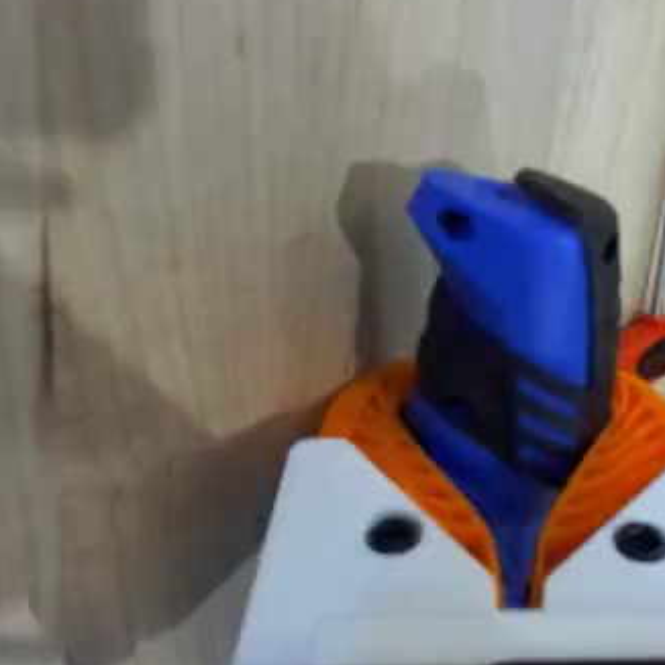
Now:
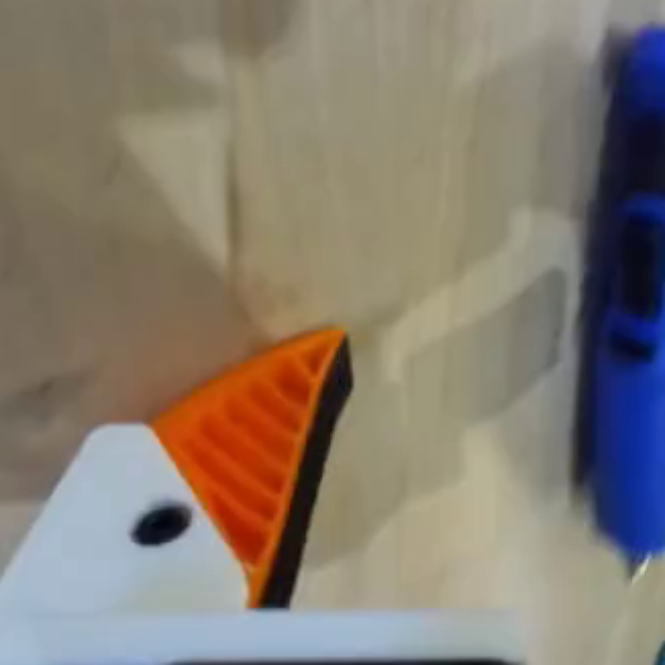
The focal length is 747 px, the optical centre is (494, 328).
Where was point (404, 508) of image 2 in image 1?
hidden
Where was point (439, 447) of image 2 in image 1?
hidden
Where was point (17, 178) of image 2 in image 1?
out of view
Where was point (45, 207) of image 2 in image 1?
out of view
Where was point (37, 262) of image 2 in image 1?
out of view
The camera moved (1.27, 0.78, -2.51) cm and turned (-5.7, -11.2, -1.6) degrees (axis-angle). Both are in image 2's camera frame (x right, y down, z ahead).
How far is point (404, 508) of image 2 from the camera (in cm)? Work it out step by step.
In image 1: hidden, so can't triangulate
Depth ≈ 23.2 cm
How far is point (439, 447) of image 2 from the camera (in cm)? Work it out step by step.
In image 1: hidden, so can't triangulate
Depth ≈ 23.0 cm
